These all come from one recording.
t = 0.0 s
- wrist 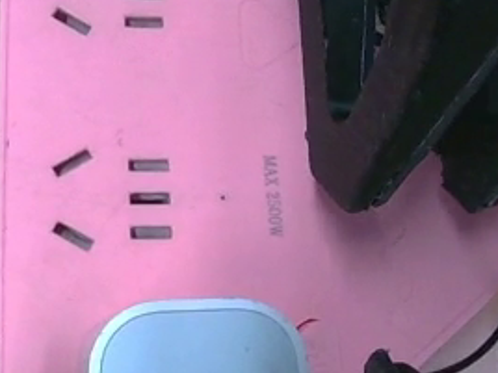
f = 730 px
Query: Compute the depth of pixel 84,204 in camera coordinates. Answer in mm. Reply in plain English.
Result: 130 mm or so.
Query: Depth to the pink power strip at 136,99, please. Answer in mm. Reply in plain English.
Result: Its depth is about 136 mm.
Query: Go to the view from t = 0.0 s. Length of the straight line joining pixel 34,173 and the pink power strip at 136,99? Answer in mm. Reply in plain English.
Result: It comes to 24 mm.
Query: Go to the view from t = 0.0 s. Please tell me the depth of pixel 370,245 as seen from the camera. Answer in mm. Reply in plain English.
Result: Around 143 mm.
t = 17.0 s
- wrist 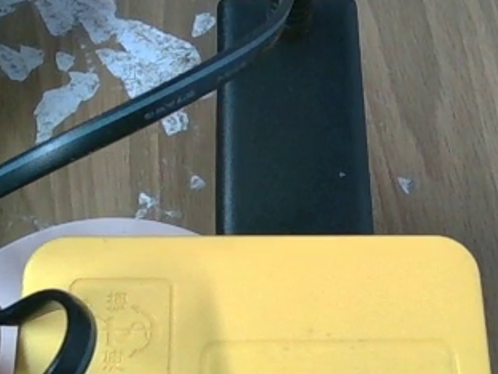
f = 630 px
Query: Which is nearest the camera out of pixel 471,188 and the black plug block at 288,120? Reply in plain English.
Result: Should be the black plug block at 288,120.
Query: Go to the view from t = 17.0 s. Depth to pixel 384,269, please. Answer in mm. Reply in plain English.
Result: Somewhere near 79 mm.
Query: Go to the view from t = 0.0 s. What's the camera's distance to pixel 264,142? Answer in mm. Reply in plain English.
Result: Maybe 141 mm.
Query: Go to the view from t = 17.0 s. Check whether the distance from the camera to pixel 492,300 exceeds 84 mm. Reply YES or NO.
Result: YES
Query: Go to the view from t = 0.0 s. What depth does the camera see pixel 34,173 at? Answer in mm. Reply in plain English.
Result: The depth is 128 mm.
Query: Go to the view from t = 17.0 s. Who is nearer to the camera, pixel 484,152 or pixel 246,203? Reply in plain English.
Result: Pixel 246,203, by the look of it.
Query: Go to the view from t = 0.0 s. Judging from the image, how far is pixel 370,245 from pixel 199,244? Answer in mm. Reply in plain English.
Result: They're about 34 mm apart.
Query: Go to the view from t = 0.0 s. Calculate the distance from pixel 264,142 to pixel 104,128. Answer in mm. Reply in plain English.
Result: Straight line: 31 mm.
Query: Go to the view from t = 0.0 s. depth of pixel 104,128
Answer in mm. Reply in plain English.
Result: Maybe 133 mm.
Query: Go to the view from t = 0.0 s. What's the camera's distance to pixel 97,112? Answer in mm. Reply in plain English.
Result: Roughly 134 mm.
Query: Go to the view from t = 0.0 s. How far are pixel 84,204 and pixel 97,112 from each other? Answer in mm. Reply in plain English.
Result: Roughly 18 mm in a straight line.
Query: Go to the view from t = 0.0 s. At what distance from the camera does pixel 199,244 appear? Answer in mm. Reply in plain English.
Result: About 133 mm.
